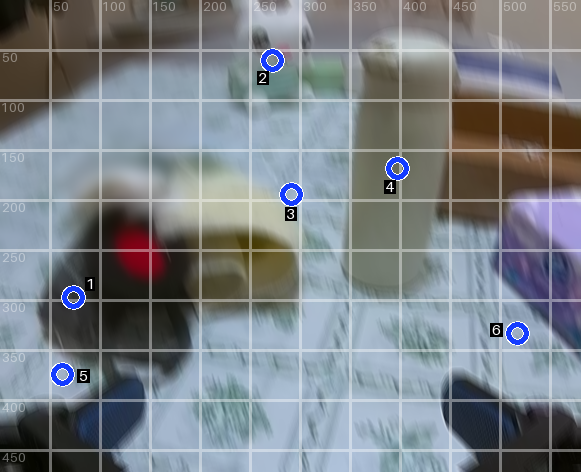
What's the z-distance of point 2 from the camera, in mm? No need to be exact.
629
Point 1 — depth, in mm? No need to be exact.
294
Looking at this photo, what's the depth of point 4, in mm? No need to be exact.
291
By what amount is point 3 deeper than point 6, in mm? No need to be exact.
168
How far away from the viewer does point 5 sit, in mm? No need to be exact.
273
